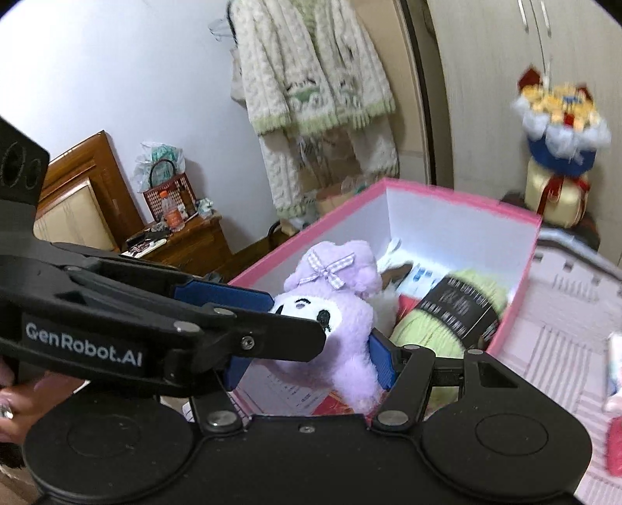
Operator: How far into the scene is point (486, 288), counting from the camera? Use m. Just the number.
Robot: 0.203
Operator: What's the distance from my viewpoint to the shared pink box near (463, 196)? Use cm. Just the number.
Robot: 28.0
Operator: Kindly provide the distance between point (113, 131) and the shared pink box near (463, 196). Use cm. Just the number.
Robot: 145.3
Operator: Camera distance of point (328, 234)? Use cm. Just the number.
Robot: 32.1
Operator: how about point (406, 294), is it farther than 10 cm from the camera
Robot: Yes
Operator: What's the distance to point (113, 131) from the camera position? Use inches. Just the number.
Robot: 40.8
